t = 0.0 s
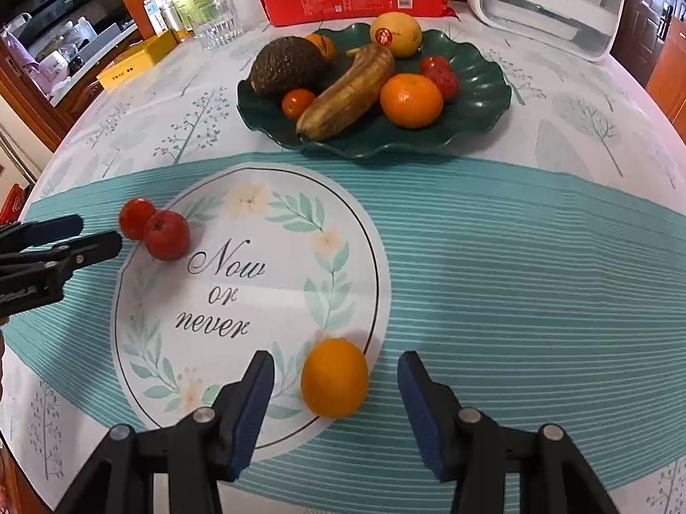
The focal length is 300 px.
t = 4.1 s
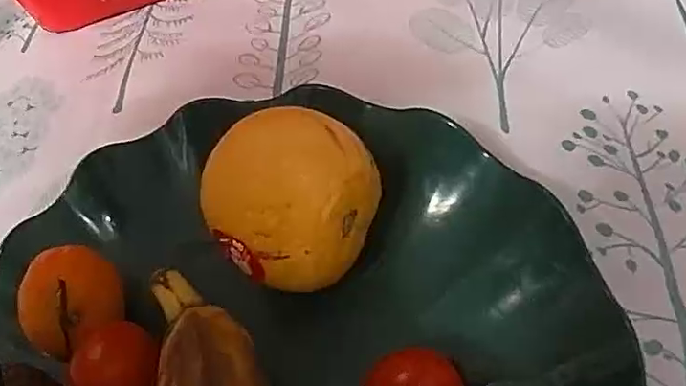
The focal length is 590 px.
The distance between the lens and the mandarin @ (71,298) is 164 mm.
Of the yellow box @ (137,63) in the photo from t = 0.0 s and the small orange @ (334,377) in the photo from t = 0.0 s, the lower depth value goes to the small orange.
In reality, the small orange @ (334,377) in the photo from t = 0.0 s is 30 mm wide.
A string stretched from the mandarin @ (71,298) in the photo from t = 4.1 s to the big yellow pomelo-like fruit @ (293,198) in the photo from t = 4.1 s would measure 82 mm.
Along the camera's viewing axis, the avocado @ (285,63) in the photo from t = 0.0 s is 187 mm out.
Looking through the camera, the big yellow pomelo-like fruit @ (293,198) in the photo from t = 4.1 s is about 154 mm away.
